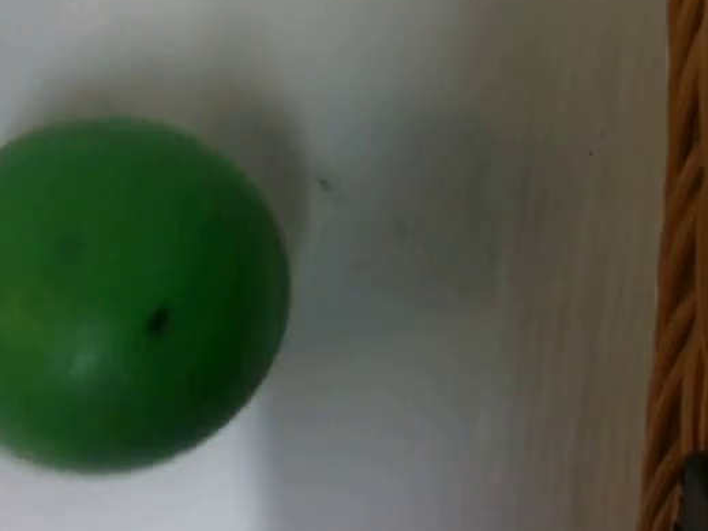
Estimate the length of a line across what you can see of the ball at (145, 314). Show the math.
Real size ≈ 4.1 cm
Edges: (145, 122), (145, 466)
Size in the image = 466 − 122 = 344 px
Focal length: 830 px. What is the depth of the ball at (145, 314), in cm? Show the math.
Distance = focal length × real size ÷ size in the image = 830 × 4.1 ÷ 344 = 9.9 cm
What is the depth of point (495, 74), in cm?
15.2
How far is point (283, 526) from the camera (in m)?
0.149
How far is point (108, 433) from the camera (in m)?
0.095
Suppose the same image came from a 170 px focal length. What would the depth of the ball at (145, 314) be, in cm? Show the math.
Distance = focal length × real size ÷ size in the image = 170 × 4.1 ÷ 344 = 2.0 cm
